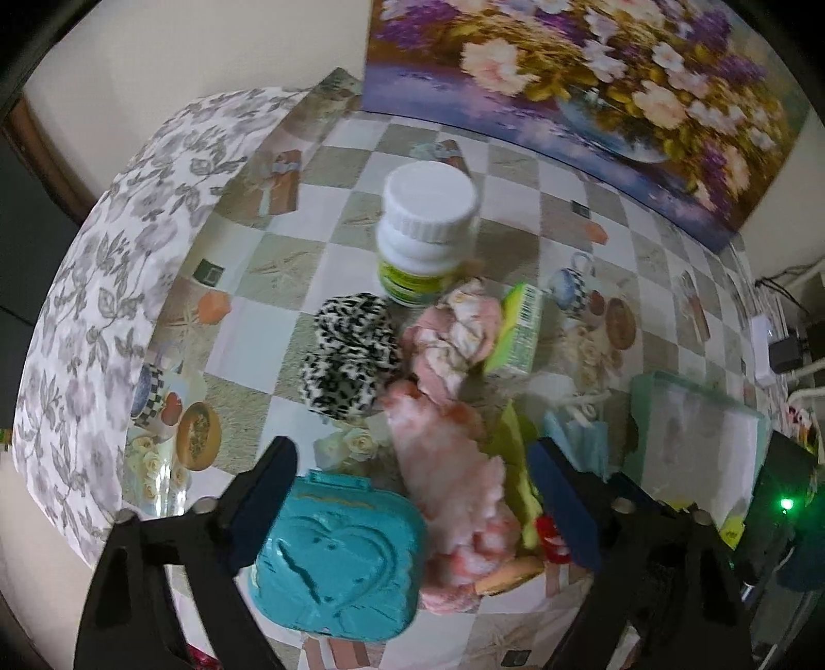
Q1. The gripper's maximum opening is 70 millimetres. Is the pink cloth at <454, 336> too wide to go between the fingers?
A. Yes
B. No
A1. B

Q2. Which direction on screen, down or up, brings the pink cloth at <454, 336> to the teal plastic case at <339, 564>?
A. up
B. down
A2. B

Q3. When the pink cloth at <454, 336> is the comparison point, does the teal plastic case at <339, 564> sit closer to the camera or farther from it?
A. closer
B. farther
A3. A

